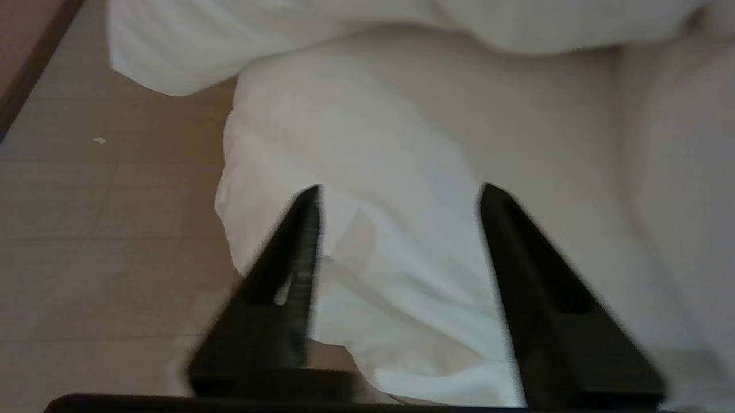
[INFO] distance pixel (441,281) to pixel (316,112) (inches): 5.1
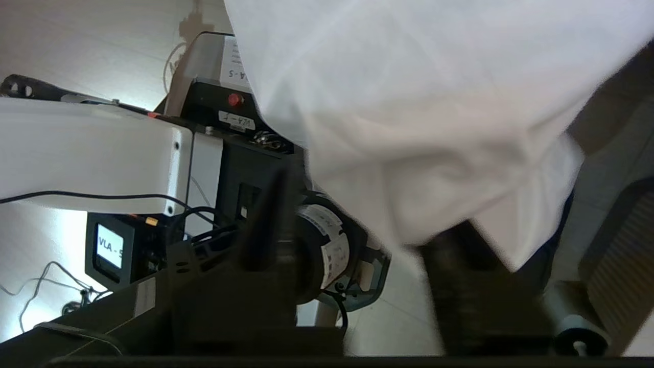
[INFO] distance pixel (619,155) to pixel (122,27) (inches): 58.0
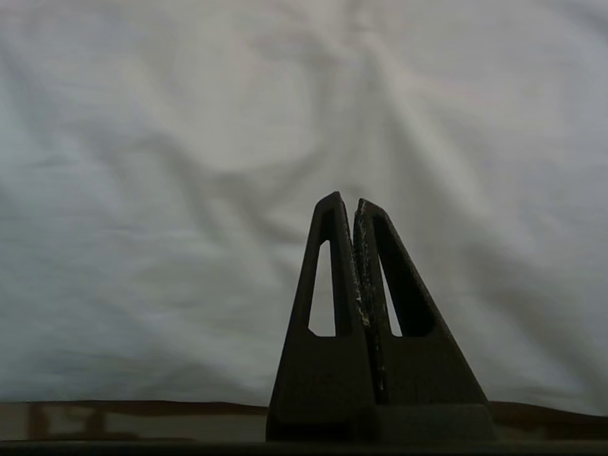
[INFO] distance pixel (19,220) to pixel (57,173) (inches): 1.8
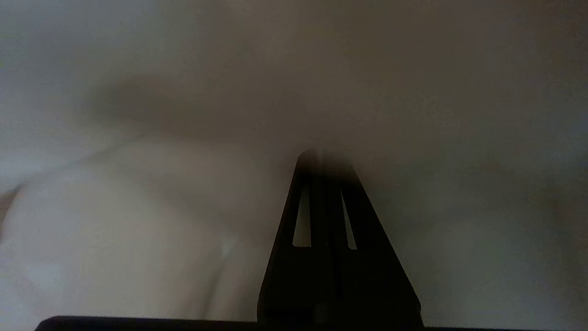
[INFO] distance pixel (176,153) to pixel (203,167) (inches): 0.5
